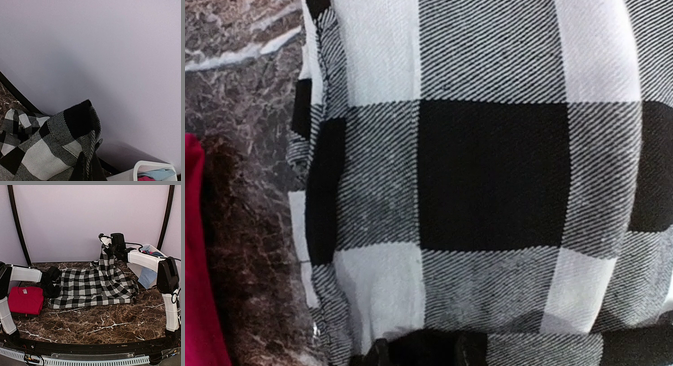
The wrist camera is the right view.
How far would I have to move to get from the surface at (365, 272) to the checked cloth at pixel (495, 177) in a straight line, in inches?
1.8
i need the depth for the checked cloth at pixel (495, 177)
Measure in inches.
3.1
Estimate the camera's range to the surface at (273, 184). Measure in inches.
3.4
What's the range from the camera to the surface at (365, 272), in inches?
3.3
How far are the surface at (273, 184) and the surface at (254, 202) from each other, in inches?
0.4
